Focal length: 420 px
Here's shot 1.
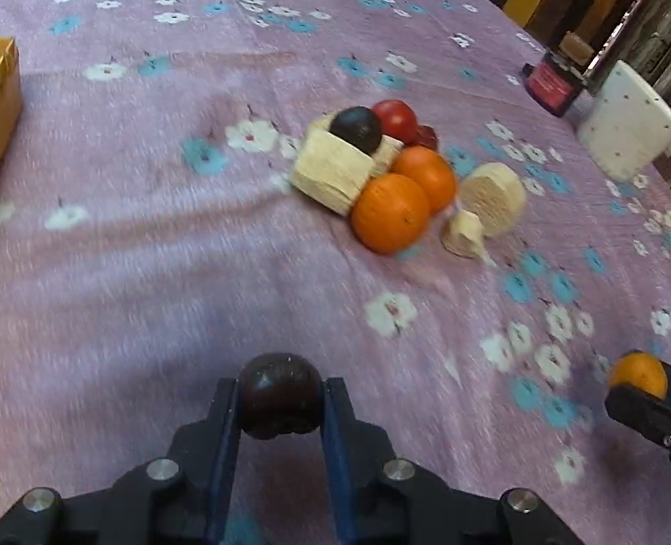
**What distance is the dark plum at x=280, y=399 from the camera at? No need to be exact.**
around 11 centimetres

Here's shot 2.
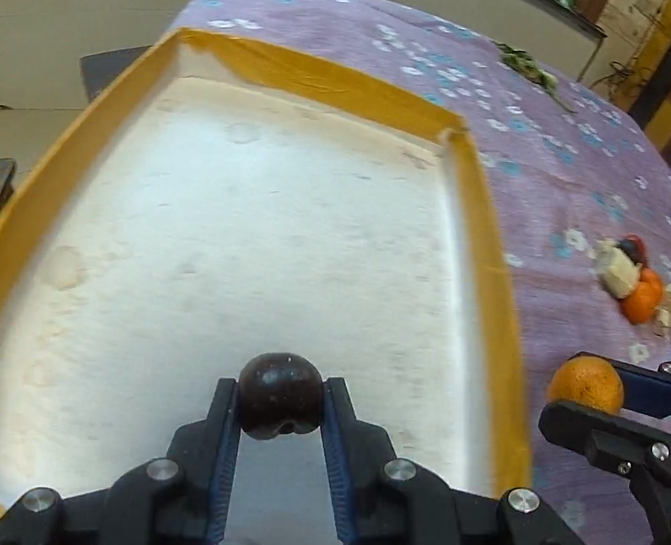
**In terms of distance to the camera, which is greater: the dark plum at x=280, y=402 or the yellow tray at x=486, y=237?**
the yellow tray

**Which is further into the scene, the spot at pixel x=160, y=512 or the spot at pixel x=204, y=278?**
the spot at pixel x=204, y=278

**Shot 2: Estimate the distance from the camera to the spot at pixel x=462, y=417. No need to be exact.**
around 19 centimetres

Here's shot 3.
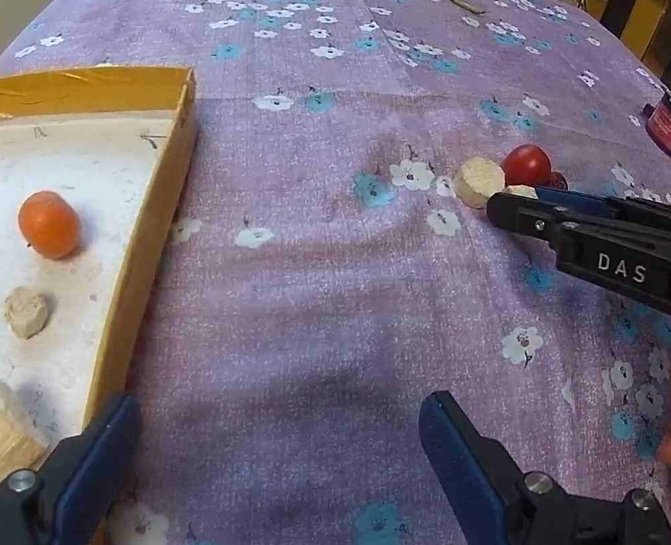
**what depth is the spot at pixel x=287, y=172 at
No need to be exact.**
around 23 centimetres

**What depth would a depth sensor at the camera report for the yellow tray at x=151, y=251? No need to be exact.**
around 17 centimetres

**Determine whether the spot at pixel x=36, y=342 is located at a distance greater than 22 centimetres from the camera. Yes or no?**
no

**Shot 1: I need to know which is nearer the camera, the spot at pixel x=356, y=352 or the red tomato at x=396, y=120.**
the spot at pixel x=356, y=352

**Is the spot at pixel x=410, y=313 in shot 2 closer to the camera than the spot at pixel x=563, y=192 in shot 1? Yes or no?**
yes

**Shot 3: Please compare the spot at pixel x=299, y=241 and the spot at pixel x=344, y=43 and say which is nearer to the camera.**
the spot at pixel x=299, y=241

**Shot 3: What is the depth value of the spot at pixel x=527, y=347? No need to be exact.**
around 19 centimetres

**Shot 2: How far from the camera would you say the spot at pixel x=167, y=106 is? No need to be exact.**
around 25 centimetres

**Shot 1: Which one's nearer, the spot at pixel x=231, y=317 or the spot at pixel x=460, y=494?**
the spot at pixel x=460, y=494

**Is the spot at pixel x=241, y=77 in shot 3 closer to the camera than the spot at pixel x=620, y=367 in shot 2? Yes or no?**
no

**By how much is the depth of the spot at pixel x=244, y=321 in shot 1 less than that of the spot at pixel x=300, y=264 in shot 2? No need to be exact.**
6 centimetres

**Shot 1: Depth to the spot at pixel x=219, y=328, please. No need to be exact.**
around 15 centimetres

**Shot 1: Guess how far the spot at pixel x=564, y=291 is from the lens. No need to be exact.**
around 23 centimetres

